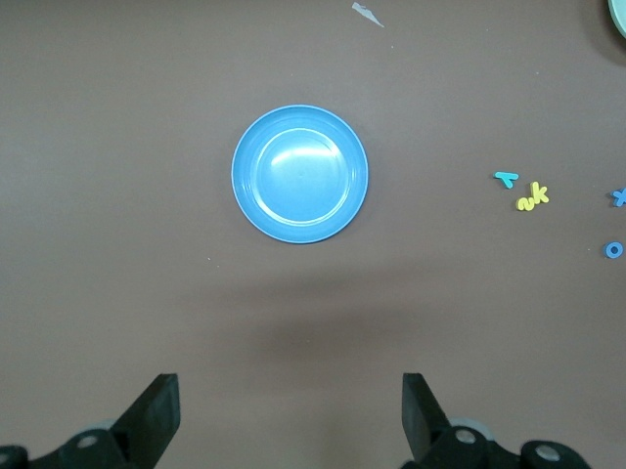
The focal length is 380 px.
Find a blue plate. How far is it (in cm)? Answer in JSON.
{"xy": [298, 160], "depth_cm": 56.0}
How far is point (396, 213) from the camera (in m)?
0.57
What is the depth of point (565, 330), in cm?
59.3
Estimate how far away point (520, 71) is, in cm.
54.7
